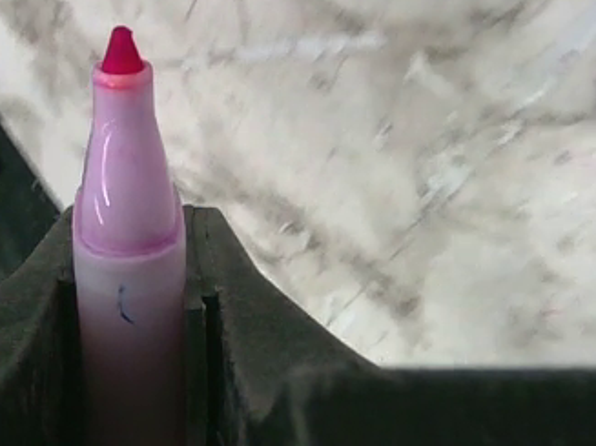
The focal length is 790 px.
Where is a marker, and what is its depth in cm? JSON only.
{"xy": [130, 232], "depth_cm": 9.3}
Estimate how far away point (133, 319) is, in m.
0.09
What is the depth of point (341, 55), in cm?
27.3
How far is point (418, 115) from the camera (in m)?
0.26
